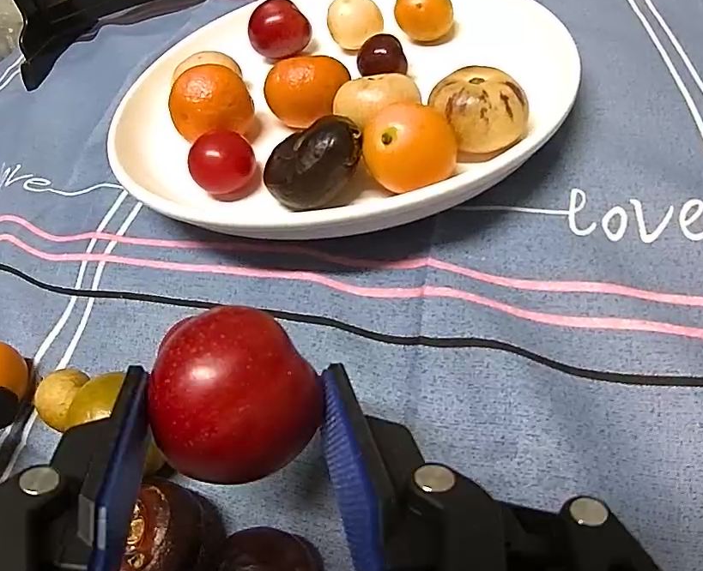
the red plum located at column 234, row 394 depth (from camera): 10.3 cm
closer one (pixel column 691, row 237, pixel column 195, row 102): pixel column 691, row 237
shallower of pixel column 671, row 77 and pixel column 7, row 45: pixel column 671, row 77
